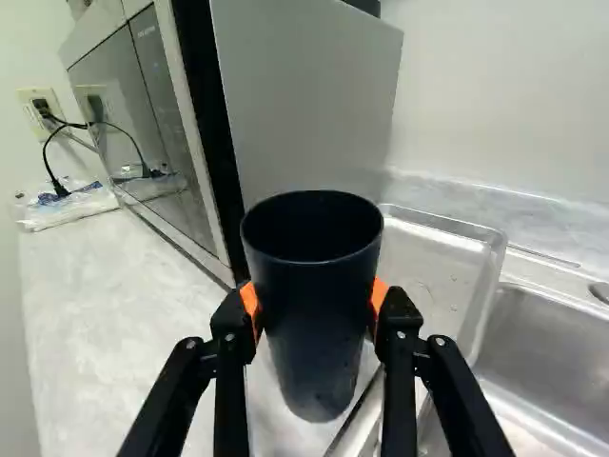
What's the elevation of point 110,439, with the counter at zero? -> Relative to the counter, the height of point 110,439 is 0.0 inches.
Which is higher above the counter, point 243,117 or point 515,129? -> Of point 243,117 and point 515,129, point 243,117 is higher.
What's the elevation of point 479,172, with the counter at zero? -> Measured up from the counter, point 479,172 is at 4.0 inches.
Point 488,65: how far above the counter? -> Relative to the counter, the height of point 488,65 is 10.6 inches.
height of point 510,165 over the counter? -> Relative to the counter, the height of point 510,165 is 4.8 inches.
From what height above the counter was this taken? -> The camera is 9.0 inches above the counter.
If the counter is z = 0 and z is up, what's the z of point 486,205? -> Measured up from the counter, point 486,205 is at 2.1 inches.
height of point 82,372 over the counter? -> Point 82,372 is 0.0 inches above the counter.
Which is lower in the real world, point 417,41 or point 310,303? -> The one that's lower is point 310,303.
